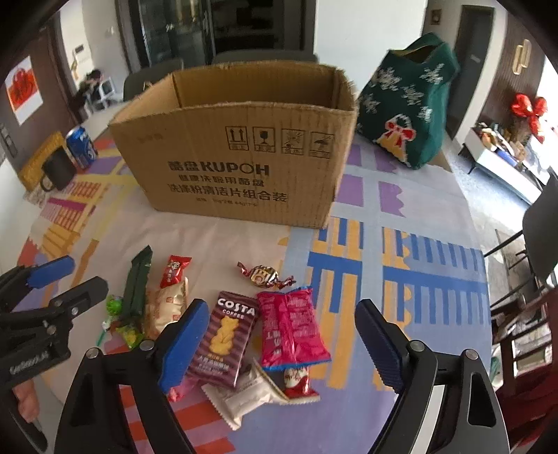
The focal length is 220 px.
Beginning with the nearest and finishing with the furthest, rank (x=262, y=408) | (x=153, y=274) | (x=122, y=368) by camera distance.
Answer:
(x=122, y=368)
(x=262, y=408)
(x=153, y=274)

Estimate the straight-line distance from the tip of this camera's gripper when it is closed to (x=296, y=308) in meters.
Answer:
0.059

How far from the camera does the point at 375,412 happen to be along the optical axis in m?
0.142

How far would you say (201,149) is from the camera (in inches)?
6.33

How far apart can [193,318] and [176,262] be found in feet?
0.459

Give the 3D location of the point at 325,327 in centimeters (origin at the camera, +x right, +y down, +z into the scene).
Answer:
(4.1, 8.3, 19.1)

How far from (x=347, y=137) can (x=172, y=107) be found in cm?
25.4

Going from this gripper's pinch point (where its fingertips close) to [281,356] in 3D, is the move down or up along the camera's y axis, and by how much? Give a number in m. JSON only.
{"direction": "down", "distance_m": 0.054}

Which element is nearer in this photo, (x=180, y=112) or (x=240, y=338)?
(x=180, y=112)

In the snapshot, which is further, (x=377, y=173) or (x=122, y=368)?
(x=377, y=173)

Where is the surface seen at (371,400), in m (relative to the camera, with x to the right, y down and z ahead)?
(0.085, 0.152, 0.150)

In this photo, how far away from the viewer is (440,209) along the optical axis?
0.879 ft

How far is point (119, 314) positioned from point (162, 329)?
84mm

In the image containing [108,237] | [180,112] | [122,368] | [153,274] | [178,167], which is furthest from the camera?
[108,237]

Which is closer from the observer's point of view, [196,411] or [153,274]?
[196,411]

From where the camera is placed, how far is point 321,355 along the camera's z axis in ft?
0.505

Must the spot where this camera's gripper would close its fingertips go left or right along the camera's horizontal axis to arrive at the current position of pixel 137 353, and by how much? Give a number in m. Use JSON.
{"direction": "left", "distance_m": 0.058}

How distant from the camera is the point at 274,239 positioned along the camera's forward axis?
241 millimetres

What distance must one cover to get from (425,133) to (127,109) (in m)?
0.397

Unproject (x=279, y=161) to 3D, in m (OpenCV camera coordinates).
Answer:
(-0.002, -0.063, 0.164)

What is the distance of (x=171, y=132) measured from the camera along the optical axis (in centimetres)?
14.5

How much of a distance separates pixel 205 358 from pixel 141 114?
26.6 centimetres

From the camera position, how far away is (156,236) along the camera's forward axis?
0.242m

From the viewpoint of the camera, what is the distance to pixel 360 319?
4.02 inches

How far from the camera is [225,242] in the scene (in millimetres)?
239

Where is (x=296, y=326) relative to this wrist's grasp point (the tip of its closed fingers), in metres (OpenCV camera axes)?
(0.010, 0.035, 0.038)

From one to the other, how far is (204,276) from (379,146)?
344mm
